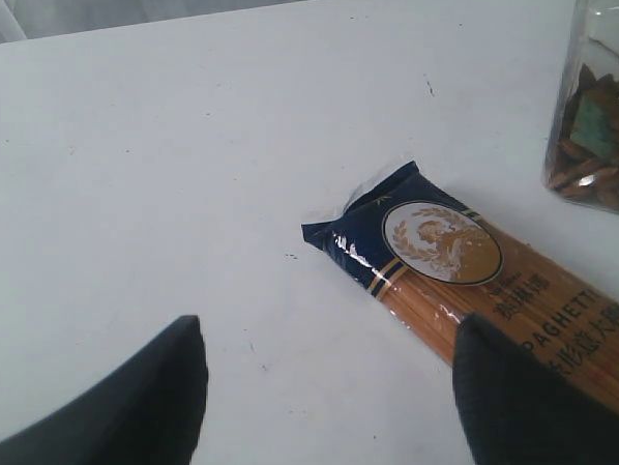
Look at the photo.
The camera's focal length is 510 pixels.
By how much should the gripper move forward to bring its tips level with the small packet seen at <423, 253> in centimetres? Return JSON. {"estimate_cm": 15.2}
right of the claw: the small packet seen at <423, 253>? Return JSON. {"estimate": true}
